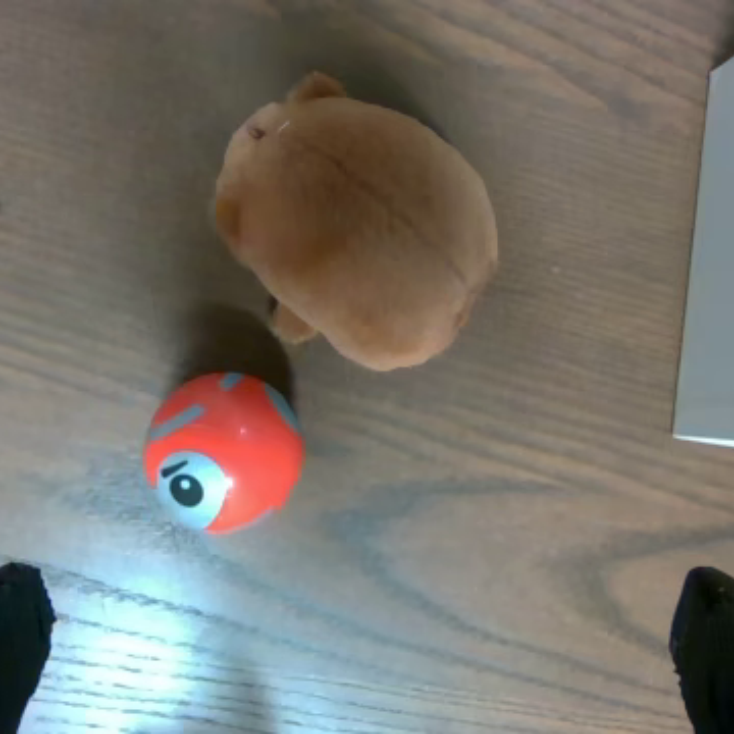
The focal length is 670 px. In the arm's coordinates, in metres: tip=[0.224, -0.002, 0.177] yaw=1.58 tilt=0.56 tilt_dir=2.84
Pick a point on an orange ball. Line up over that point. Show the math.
Orange ball: pixel (227, 451)
Where the gripper would land: (273, 493)
Gap right in the picture ~ -0.016 m
Gap up in the picture ~ 0.015 m
Picture right, in the arm's axes = (cos(yaw), sin(yaw)) = (cos(1.58), sin(1.58)) = (-0.009, 1.000)
Picture up, in the arm's axes = (-sin(yaw), cos(yaw)) = (-1.000, -0.009)
Move = gap right * picture right + gap up * picture up = -0.016 * (-0.009, 1.000) + 0.015 * (-1.000, -0.009) = (-0.015, -0.016) m
Target = tip + move = (0.224, -0.002) + (-0.015, -0.016) = (0.209, -0.018) m
Distance to move = sqrt((-0.015)**2 + (-0.016)**2) = 0.022 m
Lined up already (within 0.02 m)? 0.022 >= 0.02, so no
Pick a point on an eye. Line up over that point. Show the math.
Eye: pixel (194, 482)
Where the gripper would land: (273, 493)
Gap right in the picture ~ -0.027 m
Gap up in the picture ~ 0.005 m
Picture right, in the arm's axes = (cos(yaw), sin(yaw)) = (cos(1.58), sin(1.58)) = (-0.009, 1.000)
Picture up, in the arm's axes = (-sin(yaw), cos(yaw)) = (-1.000, -0.009)
Move = gap right * picture right + gap up * picture up = -0.027 * (-0.009, 1.000) + 0.005 * (-1.000, -0.009) = (-0.005, -0.027) m
Target = tip + move = (0.224, -0.002) + (-0.005, -0.027) = (0.219, -0.029) m
Distance to move = sqrt((-0.005)**2 + (-0.027)**2) = 0.027 m
Lined up already (within 0.02 m)? 0.027 >= 0.02, so no
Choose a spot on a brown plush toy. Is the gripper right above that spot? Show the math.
Brown plush toy: pixel (353, 206)
Where the gripper would land: (273, 493)
Gap right in the picture ~ 0.022 m
Gap up in the picture ~ 0.095 m
Picture right, in the arm's axes = (cos(yaw), sin(yaw)) = (cos(1.58), sin(1.58)) = (-0.009, 1.000)
Picture up, in the arm's axes = (-sin(yaw), cos(yaw)) = (-1.000, -0.009)
Move = gap right * picture right + gap up * picture up = 0.022 * (-0.009, 1.000) + 0.095 * (-1.000, -0.009) = (-0.095, 0.021) m
Target = tip + move = (0.224, -0.002) + (-0.095, 0.021) = (0.129, 0.019) m
Distance to move = sqrt((-0.095)**2 + 0.021**2) = 0.097 m
Lined up (within 0.02 m)? 0.097 >= 0.02, so no
